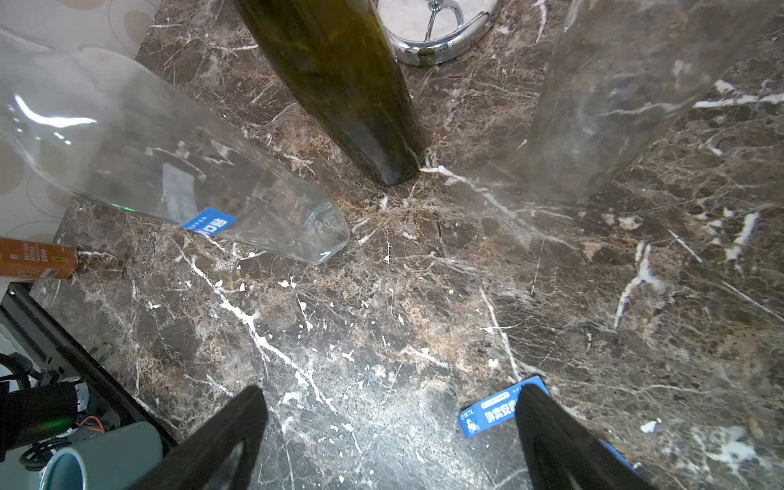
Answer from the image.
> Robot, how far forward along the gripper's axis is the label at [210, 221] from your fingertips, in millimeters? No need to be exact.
97
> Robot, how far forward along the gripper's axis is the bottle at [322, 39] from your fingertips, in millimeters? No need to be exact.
110
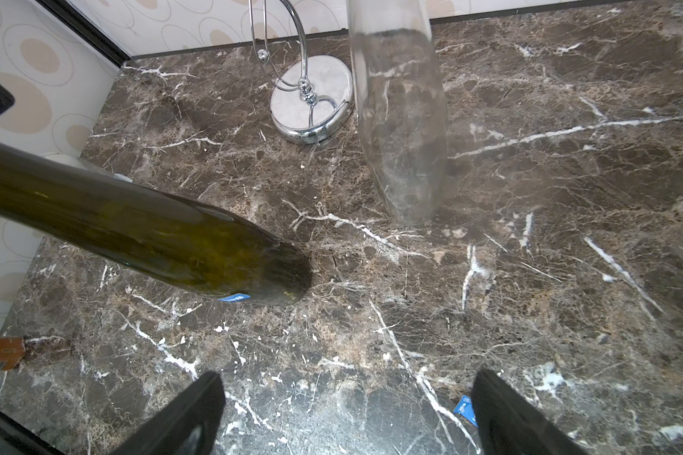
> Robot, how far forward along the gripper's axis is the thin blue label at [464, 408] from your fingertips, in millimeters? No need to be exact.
106
